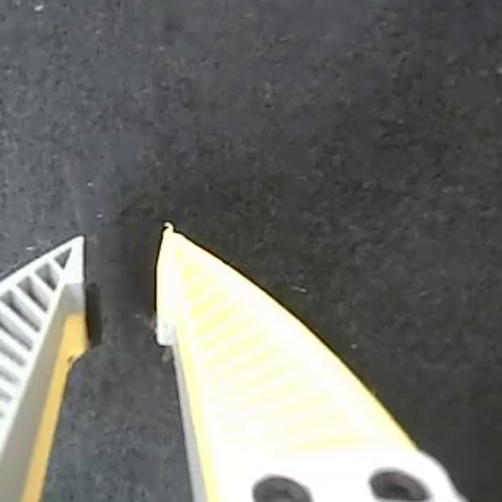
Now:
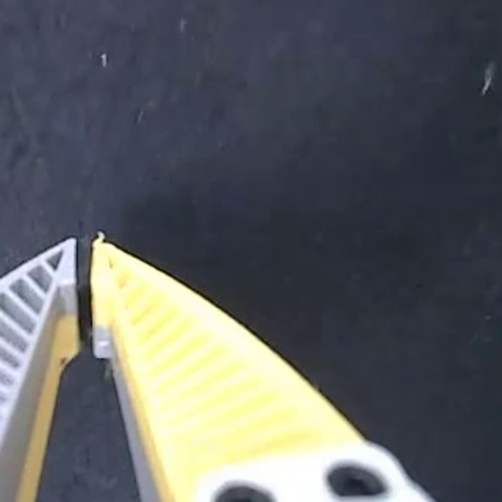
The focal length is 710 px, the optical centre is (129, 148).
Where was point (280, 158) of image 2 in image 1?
[251, 61]
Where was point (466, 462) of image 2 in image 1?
out of view
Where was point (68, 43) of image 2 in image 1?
out of view
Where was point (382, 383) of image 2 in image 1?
[436, 273]
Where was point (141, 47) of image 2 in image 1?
out of view
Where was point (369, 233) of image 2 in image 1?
[373, 113]
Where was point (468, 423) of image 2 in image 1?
out of view
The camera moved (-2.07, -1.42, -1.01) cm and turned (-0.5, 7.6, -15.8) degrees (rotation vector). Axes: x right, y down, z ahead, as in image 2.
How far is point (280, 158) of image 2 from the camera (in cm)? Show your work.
Match in image 1: (251, 61)
Lens distortion: small
With the camera's turn undone = (251, 61) rotated by (0.5, -7.6, 15.8) degrees = (176, 79)
Disparity in x = 176 − 280 = -104 px
Pixels from centre = 176 − 129 = 47 px
Depth = (focal length × move right − pixels from centre × move ahead) ÷ disparity = (710 × (-2.07) − 47 × (-1.01)) ÷ (-104) = (-1469.7 − (-47.47)) ÷ (-104) = -1422.23 ÷ (-104) = 13.7 cm
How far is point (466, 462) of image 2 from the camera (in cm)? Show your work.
Match in image 1: out of view, so can't triangulate
Depth ≈ 14.2 cm
